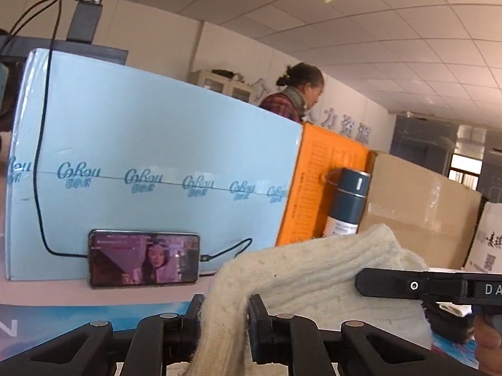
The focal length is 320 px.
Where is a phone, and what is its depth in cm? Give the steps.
Position in the image: (122, 258)
Edge pixels: (143, 231), (143, 286)
Span in pixels = 286 - 231 = 55 px
Real span: about 7.4 cm
Depth = focal length * real span / span in pixels = 320 * 7.4 / 55 = 43.1 cm
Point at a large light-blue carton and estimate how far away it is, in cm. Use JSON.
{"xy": [139, 150], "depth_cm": 39.0}
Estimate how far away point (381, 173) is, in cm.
66.0
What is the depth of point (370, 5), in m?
2.268
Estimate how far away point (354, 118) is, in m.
5.190
